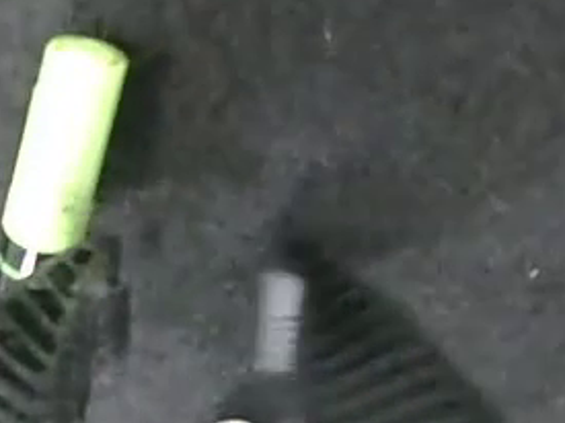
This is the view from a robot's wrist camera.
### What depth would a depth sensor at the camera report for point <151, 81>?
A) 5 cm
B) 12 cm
B) 12 cm

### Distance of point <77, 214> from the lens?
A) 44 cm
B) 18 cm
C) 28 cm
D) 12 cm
D) 12 cm

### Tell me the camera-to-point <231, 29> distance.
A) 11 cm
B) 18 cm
A) 11 cm

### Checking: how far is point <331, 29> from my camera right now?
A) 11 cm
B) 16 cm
A) 11 cm

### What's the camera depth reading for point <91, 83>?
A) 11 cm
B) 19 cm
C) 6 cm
A) 11 cm

